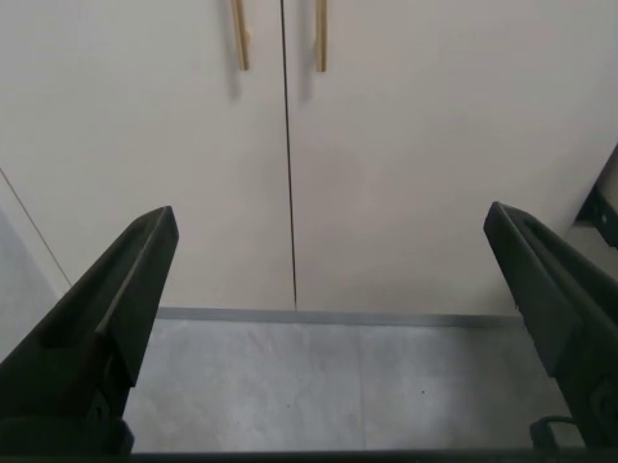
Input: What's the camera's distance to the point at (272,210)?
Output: 0.601m
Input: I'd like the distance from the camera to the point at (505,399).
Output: 0.736m
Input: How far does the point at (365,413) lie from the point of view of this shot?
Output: 0.723m
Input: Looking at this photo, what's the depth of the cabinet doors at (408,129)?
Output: 0.514m
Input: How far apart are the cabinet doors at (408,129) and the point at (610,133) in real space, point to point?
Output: 0.246m
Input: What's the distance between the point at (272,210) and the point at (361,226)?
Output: 0.132m
